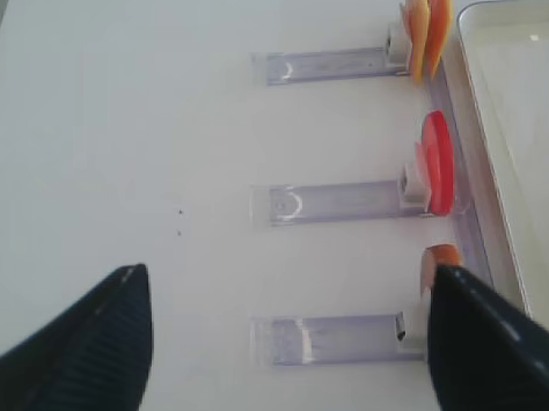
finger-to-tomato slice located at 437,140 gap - 30.7 cm.
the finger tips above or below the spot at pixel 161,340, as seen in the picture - Above.
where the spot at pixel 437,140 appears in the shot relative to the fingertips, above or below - Above.
